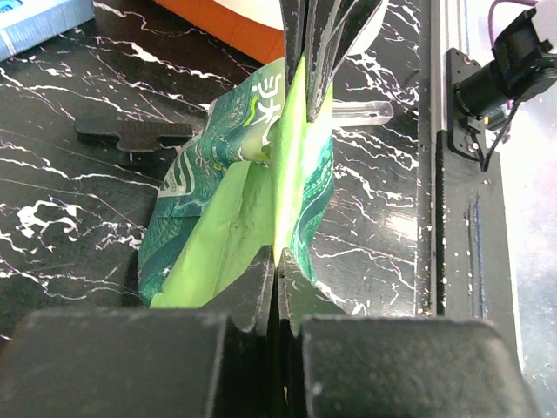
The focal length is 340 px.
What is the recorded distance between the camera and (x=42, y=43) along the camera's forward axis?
30.6 centimetres

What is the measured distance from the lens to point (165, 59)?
35.1 centimetres

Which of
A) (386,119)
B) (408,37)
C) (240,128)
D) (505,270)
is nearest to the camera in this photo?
(240,128)

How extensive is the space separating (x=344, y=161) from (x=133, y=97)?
0.238 m

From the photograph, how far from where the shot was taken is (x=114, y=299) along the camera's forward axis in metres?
0.271

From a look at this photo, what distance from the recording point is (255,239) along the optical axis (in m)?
0.165

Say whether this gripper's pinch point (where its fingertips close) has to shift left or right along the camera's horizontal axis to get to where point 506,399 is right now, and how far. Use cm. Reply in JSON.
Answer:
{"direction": "right", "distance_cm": 2.1}

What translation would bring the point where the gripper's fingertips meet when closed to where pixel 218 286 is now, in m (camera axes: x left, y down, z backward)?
(0.028, 0.016, -0.015)

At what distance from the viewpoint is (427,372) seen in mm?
30

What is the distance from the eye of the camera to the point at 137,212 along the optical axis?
0.975ft

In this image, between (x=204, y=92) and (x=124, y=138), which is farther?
(x=204, y=92)

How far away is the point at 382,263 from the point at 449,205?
150mm

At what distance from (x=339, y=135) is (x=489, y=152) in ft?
0.849

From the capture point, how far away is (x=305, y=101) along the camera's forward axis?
154 mm

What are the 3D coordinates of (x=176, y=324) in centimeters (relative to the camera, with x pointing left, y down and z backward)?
(1.0, 1.1, -3.3)

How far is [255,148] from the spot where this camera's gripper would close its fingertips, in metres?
0.063

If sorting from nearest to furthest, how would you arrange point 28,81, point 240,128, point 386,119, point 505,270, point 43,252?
point 240,128 → point 43,252 → point 28,81 → point 386,119 → point 505,270

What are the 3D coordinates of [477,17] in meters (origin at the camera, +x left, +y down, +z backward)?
(-0.377, -0.370, -0.639)

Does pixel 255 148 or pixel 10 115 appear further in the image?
pixel 10 115

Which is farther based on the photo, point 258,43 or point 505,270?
point 505,270

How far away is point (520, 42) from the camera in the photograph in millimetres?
415

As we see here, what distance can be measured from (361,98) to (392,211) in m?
0.156

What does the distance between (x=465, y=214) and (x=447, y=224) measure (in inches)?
1.52

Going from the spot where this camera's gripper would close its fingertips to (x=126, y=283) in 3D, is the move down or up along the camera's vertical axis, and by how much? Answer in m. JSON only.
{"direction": "down", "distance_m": 0.039}

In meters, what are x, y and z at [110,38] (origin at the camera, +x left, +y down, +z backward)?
(0.168, -0.172, -0.333)

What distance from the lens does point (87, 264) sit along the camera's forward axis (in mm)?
271

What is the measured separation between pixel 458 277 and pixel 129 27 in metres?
0.473
